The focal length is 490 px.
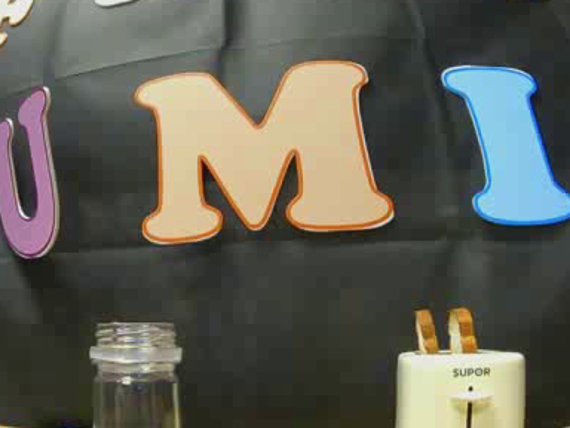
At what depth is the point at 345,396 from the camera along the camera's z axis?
0.597 m

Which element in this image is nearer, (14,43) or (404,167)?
(404,167)

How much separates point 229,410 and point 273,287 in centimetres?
21.1

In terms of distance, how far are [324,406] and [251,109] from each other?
1.717ft

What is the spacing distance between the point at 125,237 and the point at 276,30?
49.4 centimetres

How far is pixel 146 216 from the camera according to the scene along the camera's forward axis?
0.725m

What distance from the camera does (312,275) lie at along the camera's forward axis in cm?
65.4

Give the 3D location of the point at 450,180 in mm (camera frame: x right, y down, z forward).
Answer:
(240, -66, 663)

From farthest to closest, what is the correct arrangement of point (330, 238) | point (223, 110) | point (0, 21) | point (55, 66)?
point (0, 21) > point (55, 66) > point (223, 110) > point (330, 238)

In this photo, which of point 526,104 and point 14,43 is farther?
point 14,43

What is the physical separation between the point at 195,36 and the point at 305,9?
208 millimetres

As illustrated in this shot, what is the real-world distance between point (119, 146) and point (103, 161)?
0.133ft

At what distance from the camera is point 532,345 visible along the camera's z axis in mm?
573

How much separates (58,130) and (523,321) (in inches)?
33.79

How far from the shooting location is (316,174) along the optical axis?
27.48 inches

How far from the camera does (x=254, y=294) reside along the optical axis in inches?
25.92

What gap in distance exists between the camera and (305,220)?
0.679 metres

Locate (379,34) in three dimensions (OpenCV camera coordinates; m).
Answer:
(0.172, -0.360, 0.763)

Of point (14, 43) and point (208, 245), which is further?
point (14, 43)

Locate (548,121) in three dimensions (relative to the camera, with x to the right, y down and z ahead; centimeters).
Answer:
(41.7, -19.5, 66.0)

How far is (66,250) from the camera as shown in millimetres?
736

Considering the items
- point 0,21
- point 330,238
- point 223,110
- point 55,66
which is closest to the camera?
point 330,238

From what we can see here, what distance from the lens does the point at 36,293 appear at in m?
0.722
